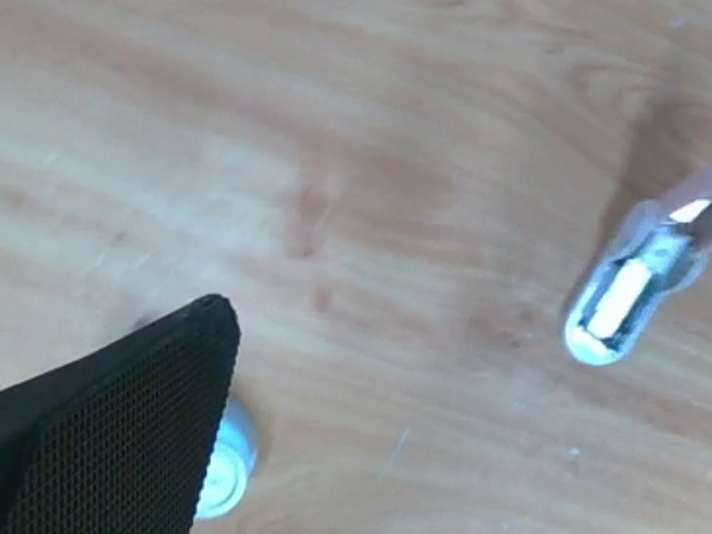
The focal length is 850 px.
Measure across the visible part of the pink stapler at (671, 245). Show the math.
True size: about 3.5 cm
Endpoints: (636, 204), (697, 275)
Apparent size = sqrt((697 - 636)^2 + (275 - 204)^2) = 94 px
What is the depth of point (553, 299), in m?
0.330
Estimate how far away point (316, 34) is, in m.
0.310
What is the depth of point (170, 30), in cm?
30.3
